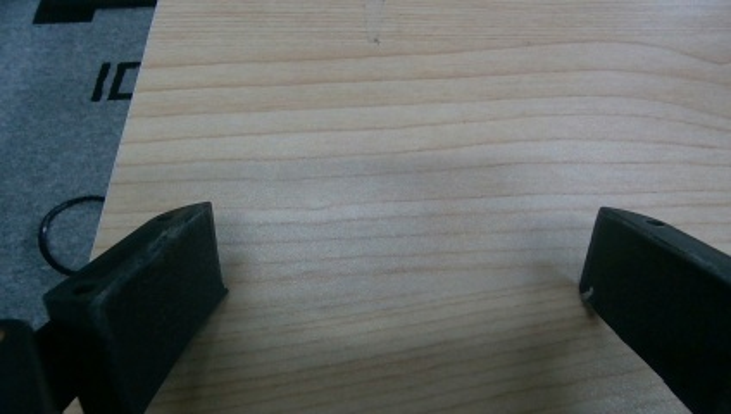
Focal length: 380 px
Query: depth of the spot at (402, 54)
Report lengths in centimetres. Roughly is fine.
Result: 13 cm.
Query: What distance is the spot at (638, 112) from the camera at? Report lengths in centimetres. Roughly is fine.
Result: 12 cm.
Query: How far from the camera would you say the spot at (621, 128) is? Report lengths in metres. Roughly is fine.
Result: 0.12 m.
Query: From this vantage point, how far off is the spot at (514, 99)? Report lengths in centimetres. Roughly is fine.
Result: 12 cm.
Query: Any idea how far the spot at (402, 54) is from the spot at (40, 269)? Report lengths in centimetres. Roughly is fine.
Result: 80 cm.
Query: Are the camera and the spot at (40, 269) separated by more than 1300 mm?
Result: No.
